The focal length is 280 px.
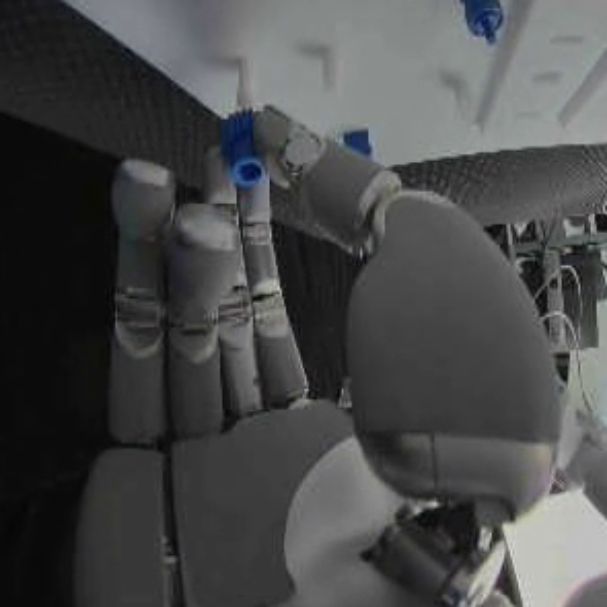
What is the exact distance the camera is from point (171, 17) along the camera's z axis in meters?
0.075

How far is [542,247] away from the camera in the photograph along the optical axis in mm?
984

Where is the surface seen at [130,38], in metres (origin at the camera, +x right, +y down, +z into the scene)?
(-0.075, -0.085, 0.080)

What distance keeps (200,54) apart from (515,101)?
175mm

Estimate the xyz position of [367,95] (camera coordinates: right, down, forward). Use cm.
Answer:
(3.6, -9.2, 13.4)

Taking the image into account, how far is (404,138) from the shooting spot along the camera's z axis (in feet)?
0.607

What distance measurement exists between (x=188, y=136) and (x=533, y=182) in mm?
396

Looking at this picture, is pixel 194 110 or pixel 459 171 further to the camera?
pixel 459 171

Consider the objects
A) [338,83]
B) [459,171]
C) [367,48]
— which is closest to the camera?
[367,48]

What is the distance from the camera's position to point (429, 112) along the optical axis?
14.7cm

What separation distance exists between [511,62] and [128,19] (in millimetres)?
169

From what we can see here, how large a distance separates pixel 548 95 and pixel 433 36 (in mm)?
90

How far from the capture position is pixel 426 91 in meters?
0.126

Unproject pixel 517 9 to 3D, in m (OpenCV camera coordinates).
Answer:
(0.084, -0.087, 0.061)

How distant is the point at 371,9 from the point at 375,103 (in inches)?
2.59

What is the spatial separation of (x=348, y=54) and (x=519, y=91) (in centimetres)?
10.1

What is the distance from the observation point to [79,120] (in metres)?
0.128

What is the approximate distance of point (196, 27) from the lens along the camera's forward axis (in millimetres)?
82

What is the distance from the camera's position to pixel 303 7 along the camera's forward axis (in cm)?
7.8

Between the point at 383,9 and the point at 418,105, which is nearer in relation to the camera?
the point at 383,9

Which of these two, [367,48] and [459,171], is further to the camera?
[459,171]

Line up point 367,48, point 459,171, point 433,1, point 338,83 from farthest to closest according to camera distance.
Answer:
point 459,171 → point 338,83 → point 367,48 → point 433,1

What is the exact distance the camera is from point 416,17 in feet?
0.259
